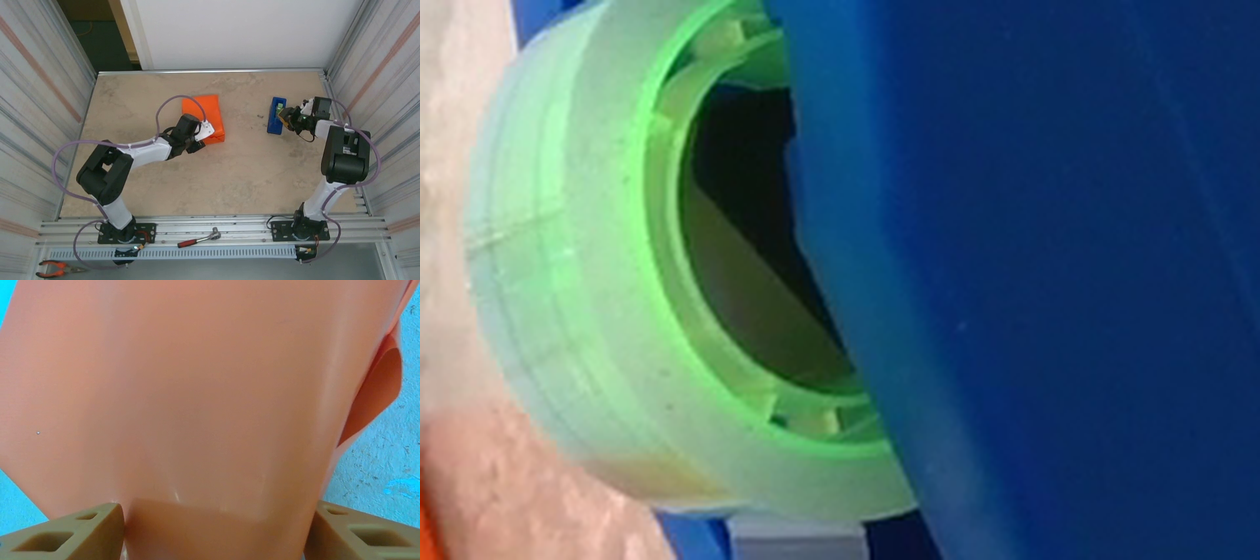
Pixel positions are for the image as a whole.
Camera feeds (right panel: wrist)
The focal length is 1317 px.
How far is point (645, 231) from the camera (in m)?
0.09
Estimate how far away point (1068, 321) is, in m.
0.09
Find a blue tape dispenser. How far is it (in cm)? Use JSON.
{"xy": [1191, 282], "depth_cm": 8.9}
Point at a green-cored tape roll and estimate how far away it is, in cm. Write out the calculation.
Pixel: (675, 231)
Edge pixels: (581, 4), (726, 514)
Apparent size = sqrt((726 - 581)**2 + (514 - 4)**2) = 530 px
Real size ~ 3.7 cm
Depth = focal length * real size / apparent size = 1317 * 3.7 / 530 = 9.2 cm
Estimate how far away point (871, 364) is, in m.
0.09
